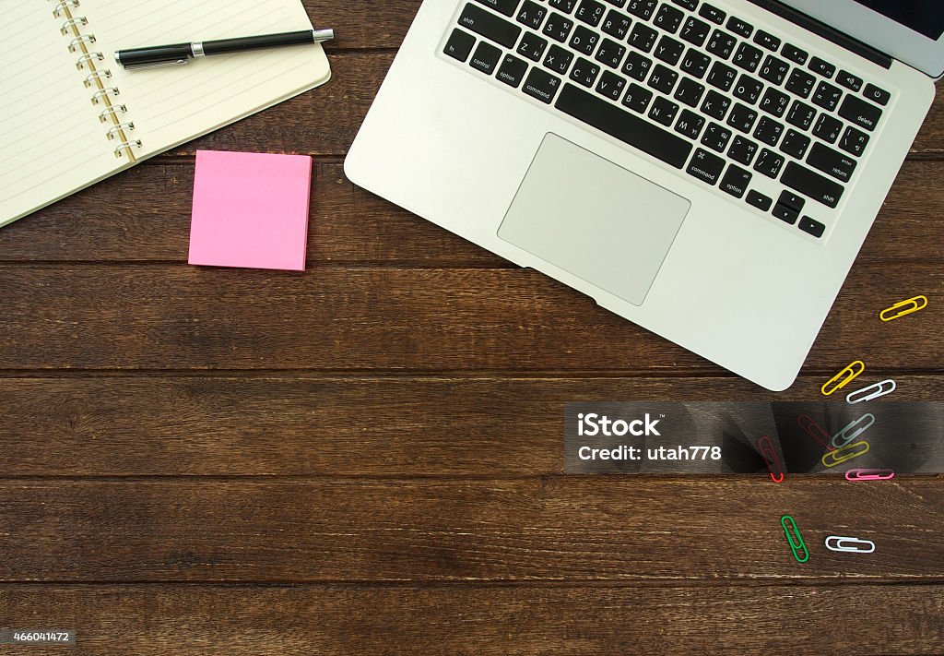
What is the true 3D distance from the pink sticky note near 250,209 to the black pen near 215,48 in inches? 4.2 inches
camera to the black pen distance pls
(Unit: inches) 22.5 inches
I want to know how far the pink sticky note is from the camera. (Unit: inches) 22.9 inches
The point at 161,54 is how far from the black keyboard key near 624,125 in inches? 12.0 inches
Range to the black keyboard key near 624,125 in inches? 21.7 inches
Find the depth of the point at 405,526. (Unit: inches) 23.0 inches
